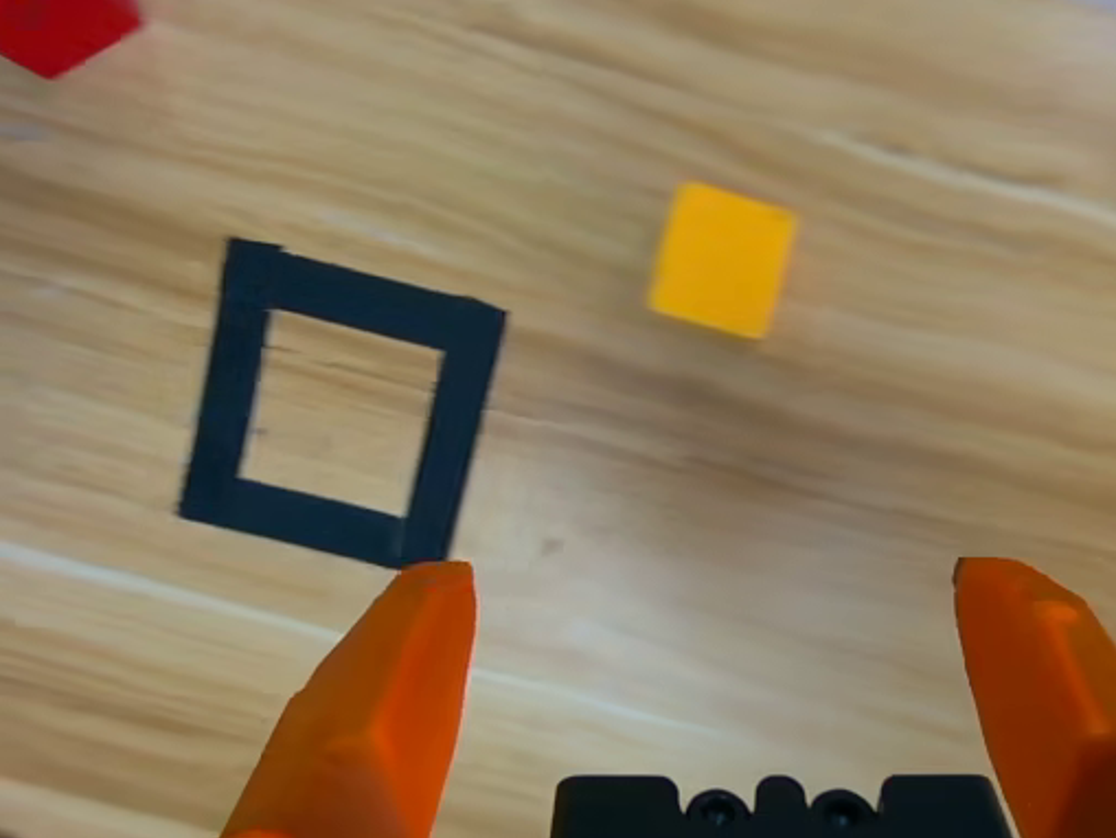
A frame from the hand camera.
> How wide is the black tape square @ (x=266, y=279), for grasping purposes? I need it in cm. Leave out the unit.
10.0
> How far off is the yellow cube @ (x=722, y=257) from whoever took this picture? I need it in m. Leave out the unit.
0.270
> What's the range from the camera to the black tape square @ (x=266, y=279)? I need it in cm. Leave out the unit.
30.3
